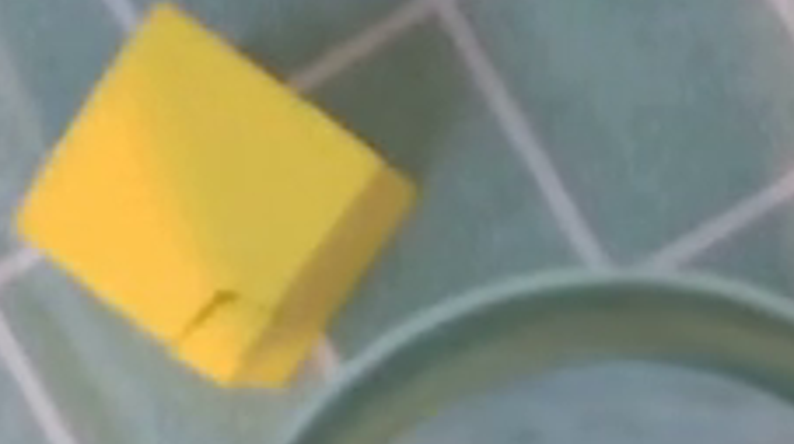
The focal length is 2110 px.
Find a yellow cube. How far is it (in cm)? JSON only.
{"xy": [201, 194], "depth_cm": 26.2}
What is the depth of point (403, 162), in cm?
29.3
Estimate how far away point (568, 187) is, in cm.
29.0
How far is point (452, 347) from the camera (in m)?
0.294
